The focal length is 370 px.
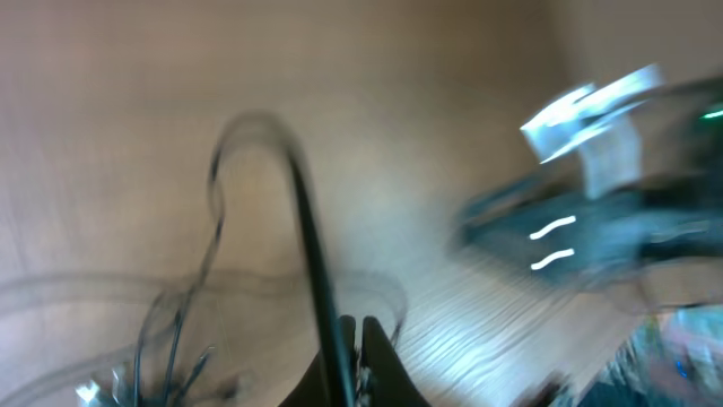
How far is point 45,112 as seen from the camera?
0.293 meters

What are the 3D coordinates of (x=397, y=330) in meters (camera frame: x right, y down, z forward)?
(0.041, 0.151, 0.437)

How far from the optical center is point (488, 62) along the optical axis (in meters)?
0.605

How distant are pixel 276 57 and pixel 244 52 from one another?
0.114ft

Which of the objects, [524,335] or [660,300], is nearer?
[524,335]

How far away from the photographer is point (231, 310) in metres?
0.345

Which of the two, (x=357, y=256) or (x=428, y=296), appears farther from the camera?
(x=428, y=296)

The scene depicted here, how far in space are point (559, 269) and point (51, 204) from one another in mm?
382

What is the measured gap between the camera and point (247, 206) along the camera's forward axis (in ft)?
1.204

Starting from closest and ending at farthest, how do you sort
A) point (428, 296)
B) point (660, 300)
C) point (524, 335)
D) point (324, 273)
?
point (324, 273) < point (428, 296) < point (524, 335) < point (660, 300)

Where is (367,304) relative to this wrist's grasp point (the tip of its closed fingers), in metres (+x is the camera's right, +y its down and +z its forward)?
(0.007, 0.081, 0.326)

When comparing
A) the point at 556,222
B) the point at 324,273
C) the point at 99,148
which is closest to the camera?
the point at 556,222

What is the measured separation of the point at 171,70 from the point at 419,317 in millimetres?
385

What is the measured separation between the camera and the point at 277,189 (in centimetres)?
38.5

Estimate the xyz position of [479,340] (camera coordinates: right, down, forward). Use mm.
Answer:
(162, 188, 504)

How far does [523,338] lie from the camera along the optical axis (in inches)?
21.77

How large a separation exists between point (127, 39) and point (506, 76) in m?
0.553

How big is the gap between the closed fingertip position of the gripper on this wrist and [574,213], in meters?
0.190

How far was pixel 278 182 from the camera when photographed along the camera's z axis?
1.270 feet

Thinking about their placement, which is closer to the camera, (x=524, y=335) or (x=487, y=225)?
(x=487, y=225)

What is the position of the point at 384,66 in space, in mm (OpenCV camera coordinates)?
(29, -184, 486)

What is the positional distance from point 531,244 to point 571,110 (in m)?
0.095

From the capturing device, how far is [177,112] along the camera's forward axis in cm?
34.5

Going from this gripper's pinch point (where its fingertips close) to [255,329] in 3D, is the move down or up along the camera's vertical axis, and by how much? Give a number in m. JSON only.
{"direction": "down", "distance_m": 0.087}

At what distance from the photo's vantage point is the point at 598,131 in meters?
0.241

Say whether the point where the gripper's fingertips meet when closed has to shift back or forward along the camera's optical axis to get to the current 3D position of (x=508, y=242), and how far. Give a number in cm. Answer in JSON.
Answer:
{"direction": "forward", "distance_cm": 16.3}

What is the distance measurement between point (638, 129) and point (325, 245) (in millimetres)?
698
